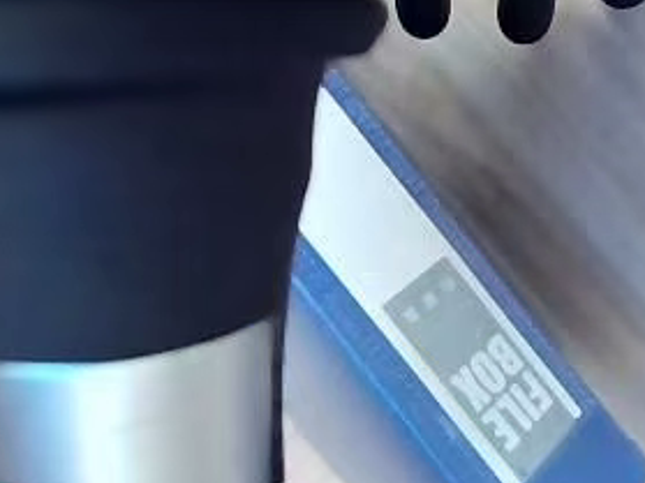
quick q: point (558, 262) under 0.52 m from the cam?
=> Yes.
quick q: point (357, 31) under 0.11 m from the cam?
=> Yes.
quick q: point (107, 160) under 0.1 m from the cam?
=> Yes.
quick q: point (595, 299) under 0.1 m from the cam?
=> No.
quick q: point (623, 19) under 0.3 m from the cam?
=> Yes.
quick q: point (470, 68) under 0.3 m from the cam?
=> Yes.
